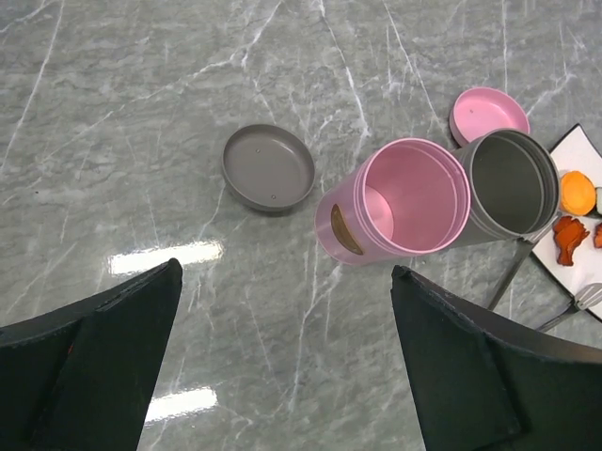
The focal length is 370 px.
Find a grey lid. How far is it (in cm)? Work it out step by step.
Location: (268, 169)
Opposite edges: (222, 168), (314, 168)
Apparent size = 314 - 222 = 92 px
True size: about 11.2 cm
Depth = focal length * true size / apparent size = 370 * 11.2 / 92 = 45.0 cm
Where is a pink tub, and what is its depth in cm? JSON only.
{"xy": [404, 202], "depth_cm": 44.1}
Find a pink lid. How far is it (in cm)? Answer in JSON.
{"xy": [489, 114], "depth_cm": 53.9}
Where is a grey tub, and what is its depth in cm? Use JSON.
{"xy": [513, 184], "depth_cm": 40.0}
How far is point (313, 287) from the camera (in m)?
0.446
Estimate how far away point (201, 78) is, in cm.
45.6
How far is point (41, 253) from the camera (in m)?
0.387
